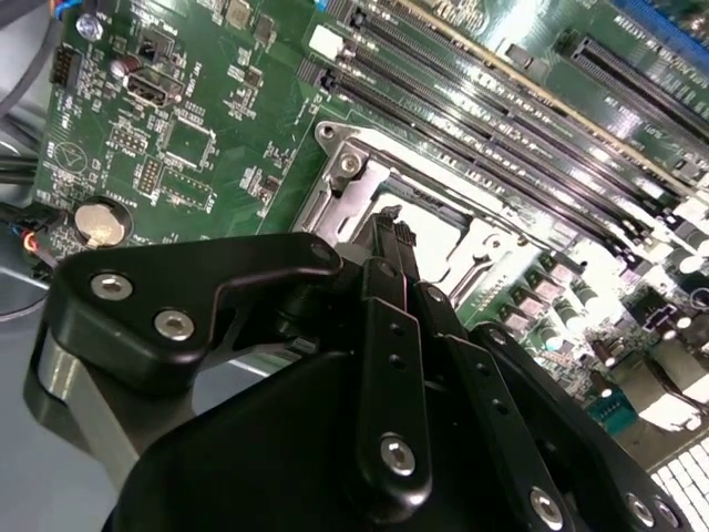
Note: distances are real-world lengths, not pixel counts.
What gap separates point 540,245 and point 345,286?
0.369 ft

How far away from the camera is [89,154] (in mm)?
172

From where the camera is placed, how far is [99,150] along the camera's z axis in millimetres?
171

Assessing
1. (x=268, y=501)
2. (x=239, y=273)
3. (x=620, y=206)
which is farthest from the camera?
(x=620, y=206)

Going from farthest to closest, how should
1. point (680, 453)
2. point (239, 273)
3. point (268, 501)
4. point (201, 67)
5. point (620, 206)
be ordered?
point (680, 453) → point (620, 206) → point (201, 67) → point (239, 273) → point (268, 501)

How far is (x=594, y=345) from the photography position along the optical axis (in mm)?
216

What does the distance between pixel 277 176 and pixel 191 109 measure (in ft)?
0.13

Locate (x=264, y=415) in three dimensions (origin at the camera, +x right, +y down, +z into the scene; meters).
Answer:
(-0.014, 0.024, 0.070)

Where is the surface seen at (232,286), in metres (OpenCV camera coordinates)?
(-0.024, 0.005, 0.088)

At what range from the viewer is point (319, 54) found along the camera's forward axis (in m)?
0.14

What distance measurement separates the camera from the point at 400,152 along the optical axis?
0.17m

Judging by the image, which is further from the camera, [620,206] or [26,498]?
[26,498]

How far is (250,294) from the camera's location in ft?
0.31

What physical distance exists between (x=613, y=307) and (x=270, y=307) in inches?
6.86

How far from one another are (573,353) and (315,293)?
169 mm

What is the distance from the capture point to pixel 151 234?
0.622 ft

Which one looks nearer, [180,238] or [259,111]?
[259,111]

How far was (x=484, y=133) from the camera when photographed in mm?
162

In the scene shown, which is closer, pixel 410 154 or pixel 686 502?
pixel 410 154

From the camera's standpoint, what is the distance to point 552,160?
0.17 meters

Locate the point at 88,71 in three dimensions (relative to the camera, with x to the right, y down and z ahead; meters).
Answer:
(-0.095, -0.069, 0.156)

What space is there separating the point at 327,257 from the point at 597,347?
0.549 ft
